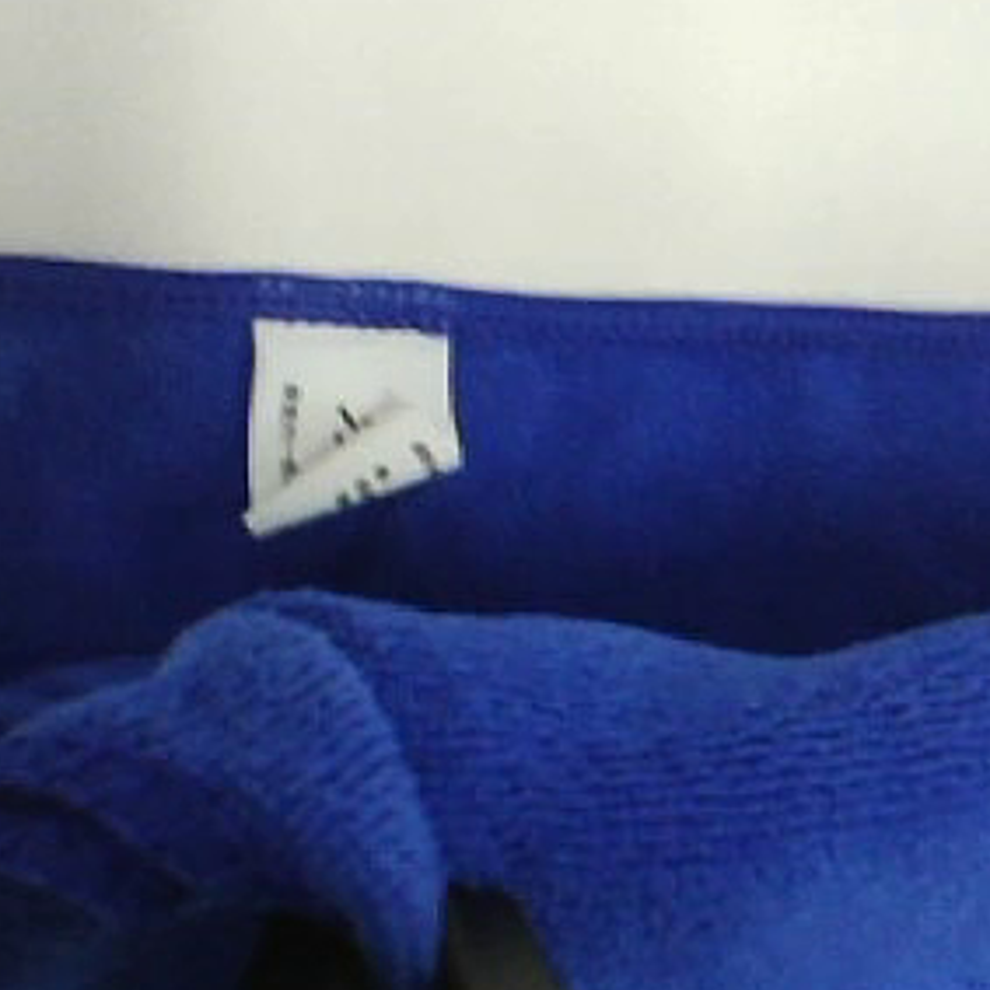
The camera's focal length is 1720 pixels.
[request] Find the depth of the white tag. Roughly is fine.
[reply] 20 cm
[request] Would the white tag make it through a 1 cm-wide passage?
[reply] no
